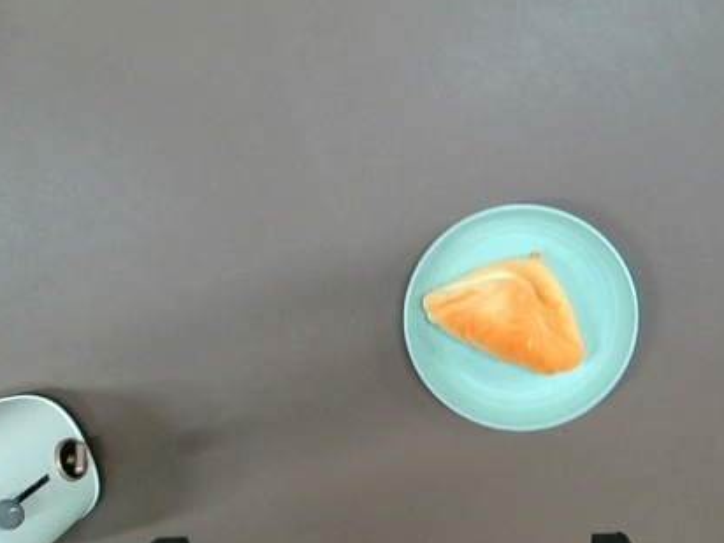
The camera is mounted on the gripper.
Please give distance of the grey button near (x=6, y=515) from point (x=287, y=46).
Somewhere around 43.1cm.

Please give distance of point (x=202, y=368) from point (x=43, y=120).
Somewhere around 25.9cm.

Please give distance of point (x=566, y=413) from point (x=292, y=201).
Somewhere around 30.5cm.

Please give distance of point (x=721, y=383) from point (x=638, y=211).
Somewhere around 17.4cm.

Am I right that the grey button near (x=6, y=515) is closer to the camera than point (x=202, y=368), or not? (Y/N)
Y

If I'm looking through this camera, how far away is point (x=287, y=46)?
Depth: 58.0cm.

